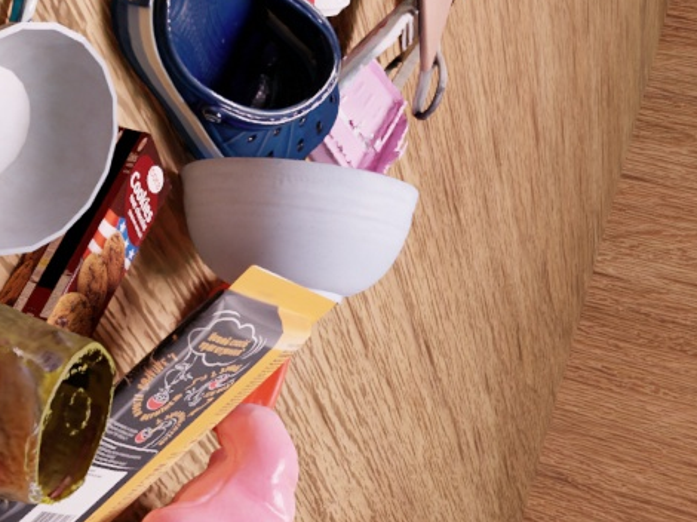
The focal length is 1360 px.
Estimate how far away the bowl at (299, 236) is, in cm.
85.1
